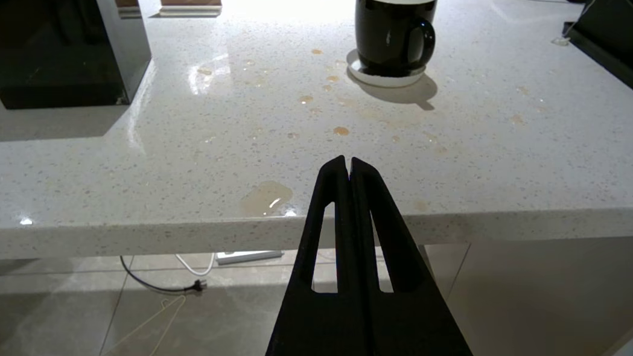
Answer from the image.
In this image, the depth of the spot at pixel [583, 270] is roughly 59.1 cm.
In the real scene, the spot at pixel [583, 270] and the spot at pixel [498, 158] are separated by 34.8 cm, point to point.
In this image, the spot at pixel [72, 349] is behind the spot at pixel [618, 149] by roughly 69.0 cm.
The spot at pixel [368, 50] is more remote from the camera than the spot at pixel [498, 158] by 9.7 cm.
